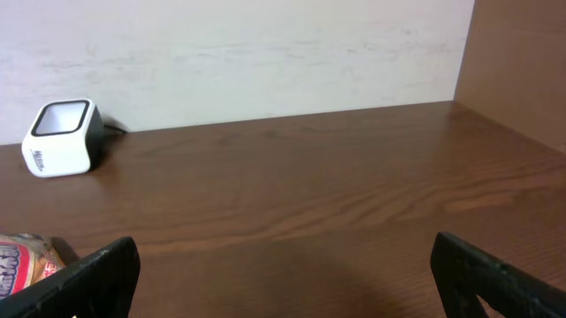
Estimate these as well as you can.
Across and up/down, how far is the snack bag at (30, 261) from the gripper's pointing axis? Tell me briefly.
Go 9 in to the left and 4 in down.
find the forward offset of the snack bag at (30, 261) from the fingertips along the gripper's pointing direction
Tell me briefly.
4 in.
